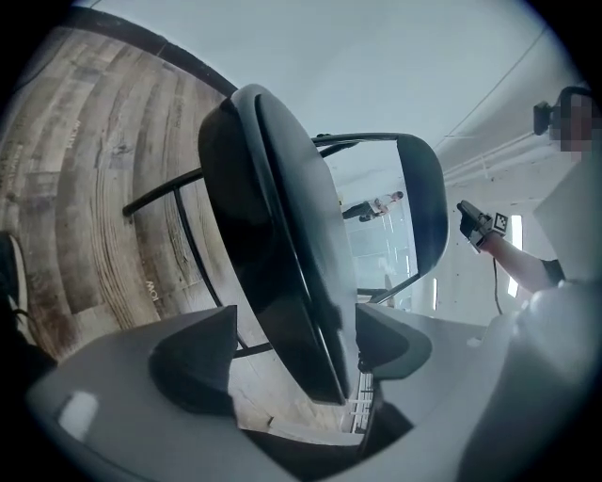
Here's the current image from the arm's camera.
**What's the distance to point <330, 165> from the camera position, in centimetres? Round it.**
200 cm

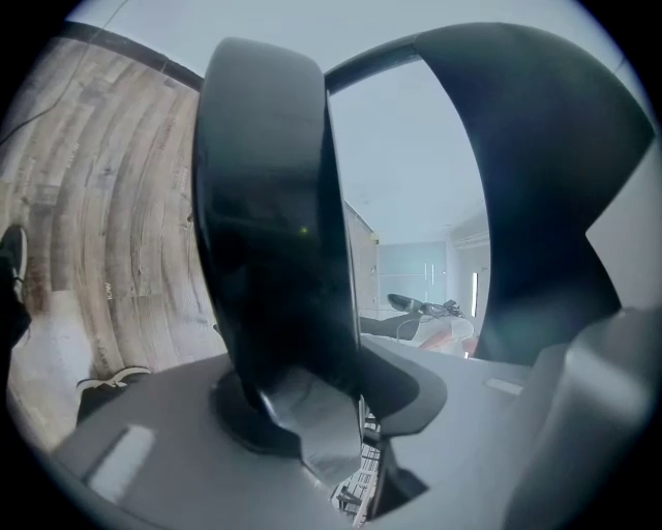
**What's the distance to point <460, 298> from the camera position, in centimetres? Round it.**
383 cm

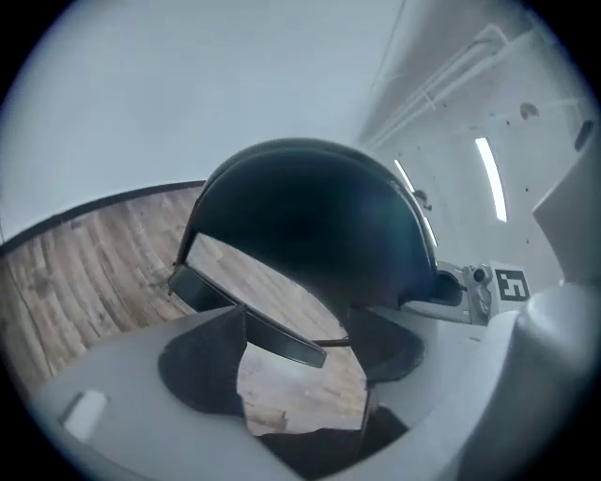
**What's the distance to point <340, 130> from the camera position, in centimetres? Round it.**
218 cm

